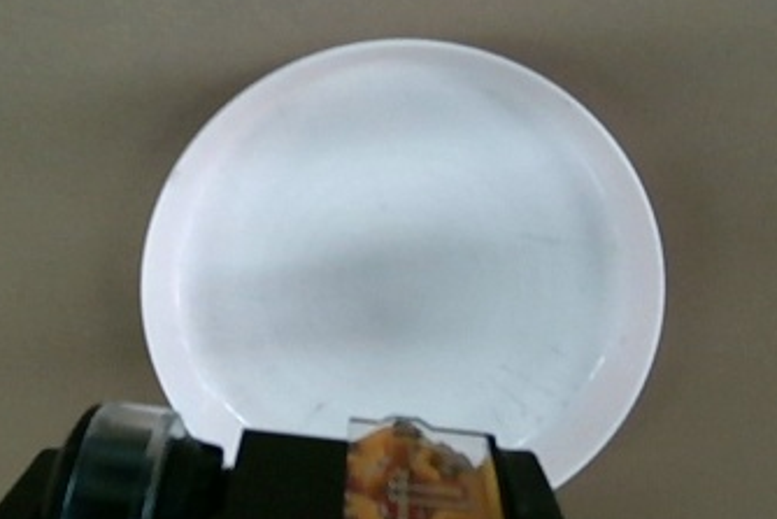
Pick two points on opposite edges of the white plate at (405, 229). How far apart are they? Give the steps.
Real span ≈ 18.1 cm
Edge pixels: (150, 232), (662, 276)
Span in the image = √((662 − 150)² + (276 − 232)²) = 514 px
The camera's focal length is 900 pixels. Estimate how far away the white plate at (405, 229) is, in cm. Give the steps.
Depth = focal length × real span / span in the image = 900 × 18.1 / 514 = 31.7 cm
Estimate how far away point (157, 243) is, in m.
0.317
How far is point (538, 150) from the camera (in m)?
0.325
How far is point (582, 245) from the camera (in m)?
0.332
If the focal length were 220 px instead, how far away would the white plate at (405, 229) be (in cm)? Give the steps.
Depth = focal length × real span / span in the image = 220 × 18.1 / 514 = 7.7 cm
